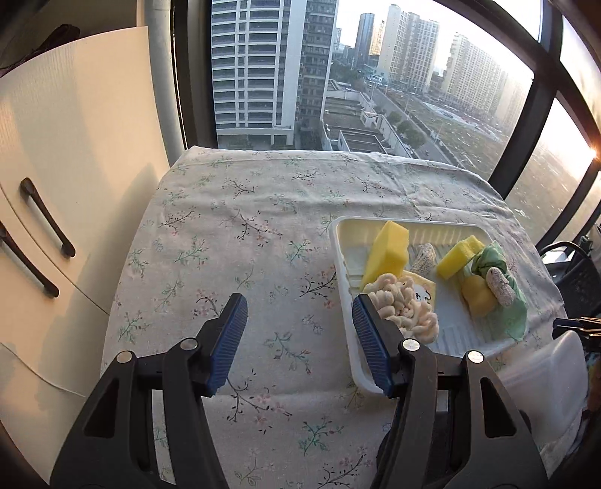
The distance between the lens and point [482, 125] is 629 mm.
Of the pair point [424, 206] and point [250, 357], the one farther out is point [424, 206].
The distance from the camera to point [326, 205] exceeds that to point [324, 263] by 59 mm.
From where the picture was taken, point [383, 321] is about 91 mm away.
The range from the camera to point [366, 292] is 190 mm.
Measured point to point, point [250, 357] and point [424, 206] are 347 mm apart.
